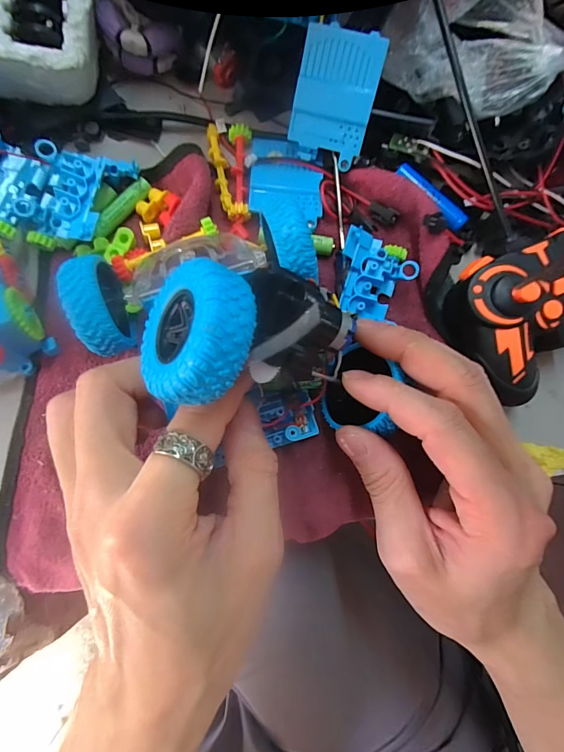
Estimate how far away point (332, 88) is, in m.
0.208
